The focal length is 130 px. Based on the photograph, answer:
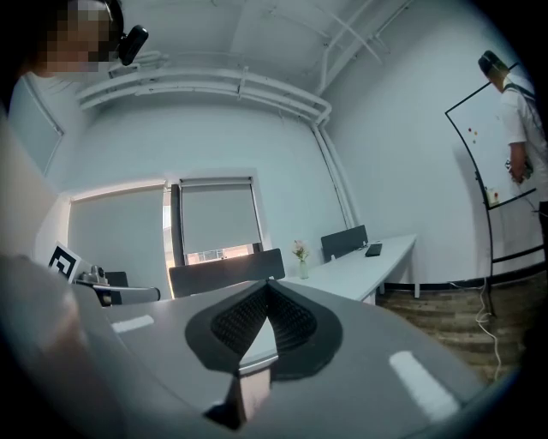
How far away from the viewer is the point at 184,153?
0.952 metres

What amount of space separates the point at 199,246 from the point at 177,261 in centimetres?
22.6

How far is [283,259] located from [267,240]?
0.702 ft

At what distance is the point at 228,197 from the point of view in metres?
1.205

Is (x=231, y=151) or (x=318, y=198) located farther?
(x=318, y=198)

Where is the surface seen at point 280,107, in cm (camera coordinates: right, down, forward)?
(9.7, -148.6, 144.2)

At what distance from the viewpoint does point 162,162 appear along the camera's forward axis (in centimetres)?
85.7

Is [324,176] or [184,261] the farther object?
[324,176]

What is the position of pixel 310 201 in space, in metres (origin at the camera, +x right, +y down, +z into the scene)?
(0.400, -0.169, 1.359)

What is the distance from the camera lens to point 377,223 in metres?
1.416

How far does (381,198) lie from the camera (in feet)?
4.407

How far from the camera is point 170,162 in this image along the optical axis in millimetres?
888

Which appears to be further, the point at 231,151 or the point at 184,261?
the point at 231,151

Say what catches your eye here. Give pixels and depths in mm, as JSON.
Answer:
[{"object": "flowers", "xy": [298, 251], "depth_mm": 863}]

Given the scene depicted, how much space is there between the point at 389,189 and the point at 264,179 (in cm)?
149.2

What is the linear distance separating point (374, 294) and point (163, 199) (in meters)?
1.644

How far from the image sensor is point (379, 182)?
1.331 meters

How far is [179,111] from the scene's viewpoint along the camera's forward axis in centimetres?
101.7
